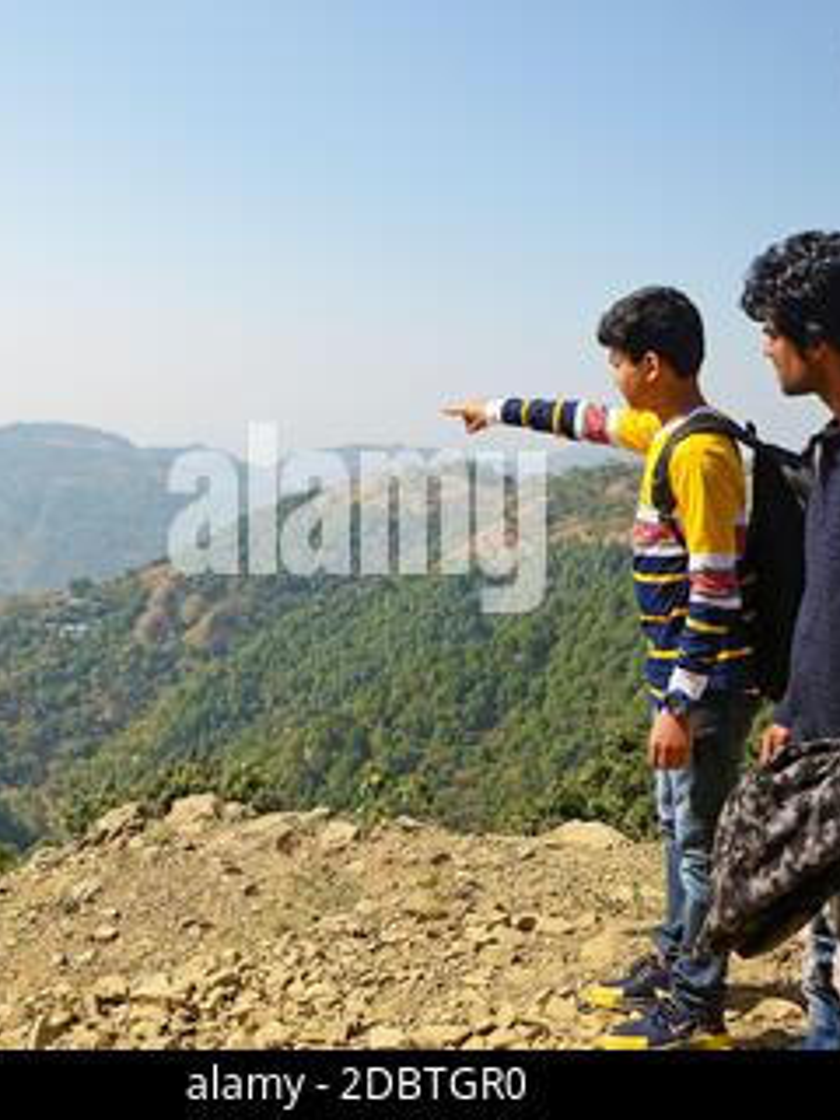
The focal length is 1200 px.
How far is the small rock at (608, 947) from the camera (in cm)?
431.4
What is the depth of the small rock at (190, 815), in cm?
679.1
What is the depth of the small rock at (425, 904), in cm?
498.2
